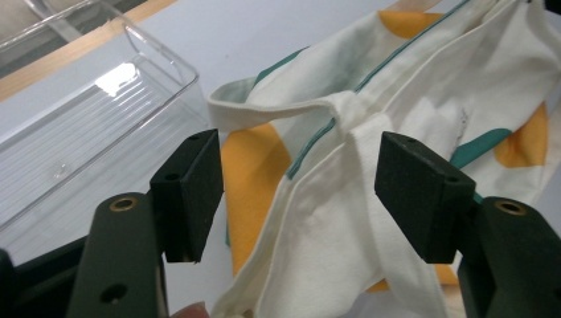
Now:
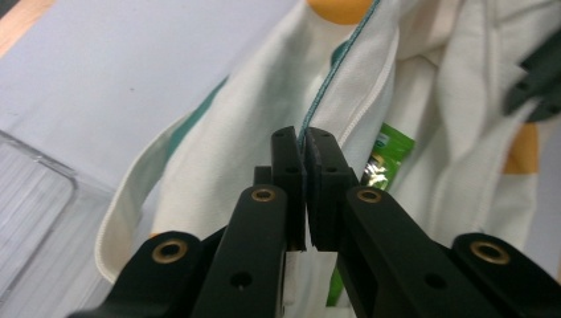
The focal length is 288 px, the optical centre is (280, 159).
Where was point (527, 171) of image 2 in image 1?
[533, 164]
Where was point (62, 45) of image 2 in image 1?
[186, 20]
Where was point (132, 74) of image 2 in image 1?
[231, 47]
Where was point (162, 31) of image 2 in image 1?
[259, 25]
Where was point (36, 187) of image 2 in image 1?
[142, 102]
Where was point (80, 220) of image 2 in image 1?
[166, 130]
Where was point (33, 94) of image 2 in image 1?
[158, 45]
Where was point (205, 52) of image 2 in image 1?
[288, 44]
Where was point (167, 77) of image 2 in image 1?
[255, 54]
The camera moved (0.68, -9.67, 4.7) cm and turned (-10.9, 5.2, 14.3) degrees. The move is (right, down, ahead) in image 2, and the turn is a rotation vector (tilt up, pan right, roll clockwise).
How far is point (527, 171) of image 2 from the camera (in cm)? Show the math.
In image 1: (533, 164)
Lens distortion: small
Without the rotation = (533, 164) rotated by (10.9, -5.2, -14.3) degrees = (485, 53)
Disparity in y = 53 - 171 = -118 px
Pixels from centre = 53 - 159 = -106 px
Depth = (focal length × move down - pixels from centre × move ahead) / disparity = (288 × (-9.67) - (-106) × 4.7) / (-118) = (-2784.96 - (-498.2)) / (-118) = -2286.76 / (-118) = 19.4 cm
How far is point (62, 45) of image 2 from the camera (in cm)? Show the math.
In image 1: (186, 20)
Lens distortion: small
Without the rotation = (186, 20) rotated by (10.9, -5.2, -14.3) degrees = (99, -26)
Disparity in y = -26 - 45 = -71 px
Pixels from centre = -26 - 159 = -185 px
Depth = (focal length × move down - pixels from centre × move ahead) / disparity = (288 × (-9.67) - (-185) × 4.7) / (-71) = (-2784.96 - (-869.5)) / (-71) = -1915.46 / (-71) = 27.0 cm
